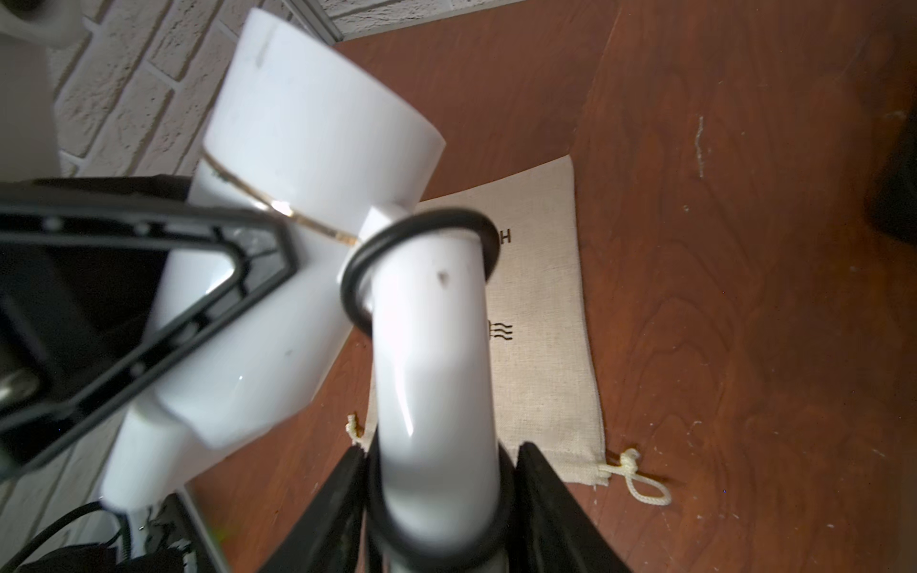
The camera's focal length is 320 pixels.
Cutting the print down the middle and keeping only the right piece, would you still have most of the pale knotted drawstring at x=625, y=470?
Yes
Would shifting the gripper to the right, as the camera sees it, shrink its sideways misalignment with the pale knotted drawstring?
Yes
